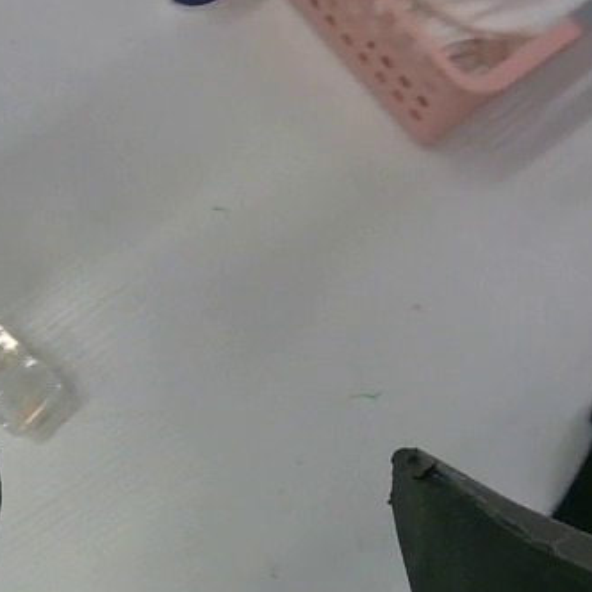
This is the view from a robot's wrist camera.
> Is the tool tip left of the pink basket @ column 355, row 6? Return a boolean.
True
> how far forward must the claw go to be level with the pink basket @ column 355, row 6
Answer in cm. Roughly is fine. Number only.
31
